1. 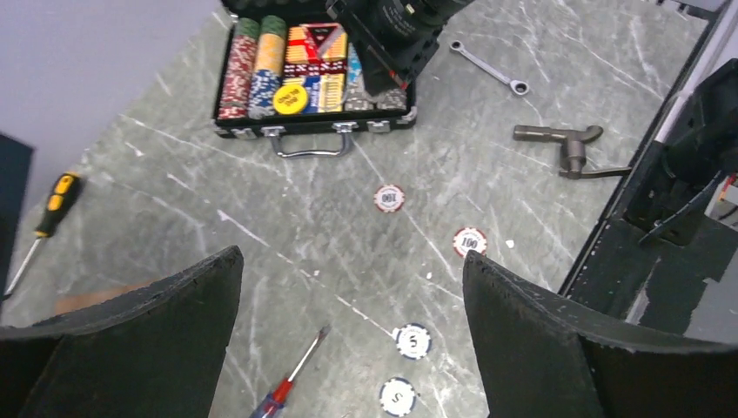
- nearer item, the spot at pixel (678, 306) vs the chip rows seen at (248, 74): spot at pixel (678, 306)
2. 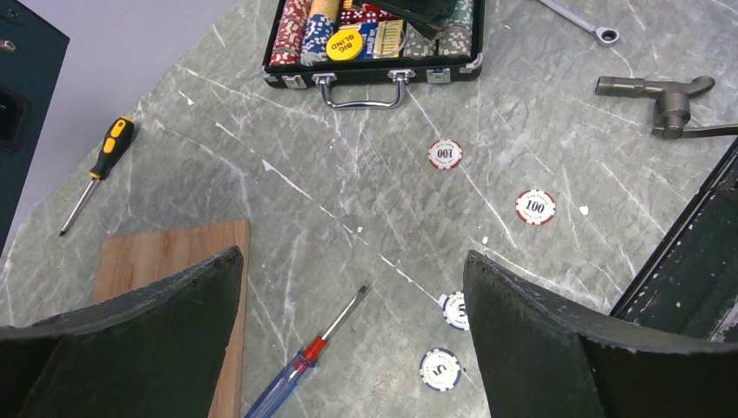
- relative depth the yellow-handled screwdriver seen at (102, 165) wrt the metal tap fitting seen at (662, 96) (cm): 17
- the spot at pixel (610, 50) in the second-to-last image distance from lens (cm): 53
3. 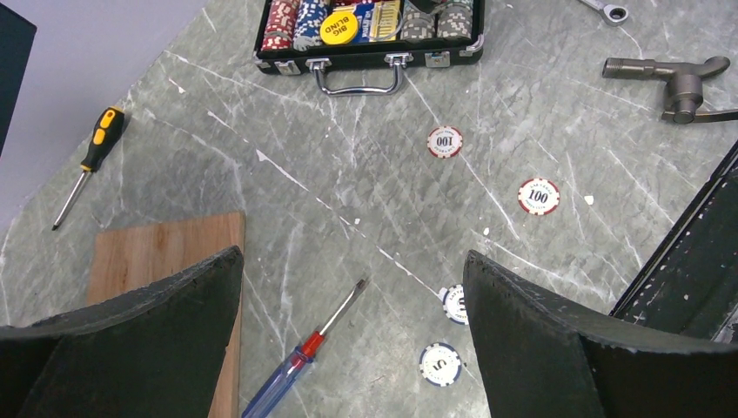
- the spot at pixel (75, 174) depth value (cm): 57
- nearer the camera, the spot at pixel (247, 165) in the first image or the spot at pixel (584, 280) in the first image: spot at pixel (584, 280) in the first image
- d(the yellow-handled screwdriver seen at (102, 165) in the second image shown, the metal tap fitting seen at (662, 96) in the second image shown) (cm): 73
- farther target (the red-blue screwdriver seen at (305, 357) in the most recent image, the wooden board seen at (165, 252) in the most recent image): wooden board
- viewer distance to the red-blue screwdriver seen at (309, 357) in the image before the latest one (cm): 40
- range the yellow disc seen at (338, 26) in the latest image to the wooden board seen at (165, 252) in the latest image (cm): 36
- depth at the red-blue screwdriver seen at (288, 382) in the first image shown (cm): 43
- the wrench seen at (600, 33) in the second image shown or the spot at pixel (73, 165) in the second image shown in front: wrench seen at (600, 33) in the second image shown
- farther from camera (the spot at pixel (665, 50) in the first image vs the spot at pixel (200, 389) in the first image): spot at pixel (665, 50) in the first image
